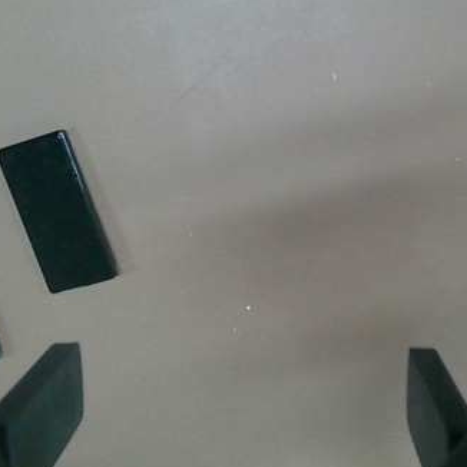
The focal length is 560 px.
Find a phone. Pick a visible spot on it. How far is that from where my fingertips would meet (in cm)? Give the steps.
Where the fingertips would meet: pixel (250, 360), depth ≈ 16.4 cm
Phone: pixel (58, 212), depth ≈ 55.4 cm
Forward = object depth − fingertip depth = 55.4 − 16.4 = 39.0 cm
Right of the fingertips ≈ -21.9 cm
Down from the fingertips ≈ -0.5 cm
Straight-line distance = √(forward² + right² + down²) = √(39.0² + (-21.9)² + (-0.5)²) = 44.7 cm
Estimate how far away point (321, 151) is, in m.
0.540
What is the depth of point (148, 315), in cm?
57.6
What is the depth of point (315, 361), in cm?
58.2
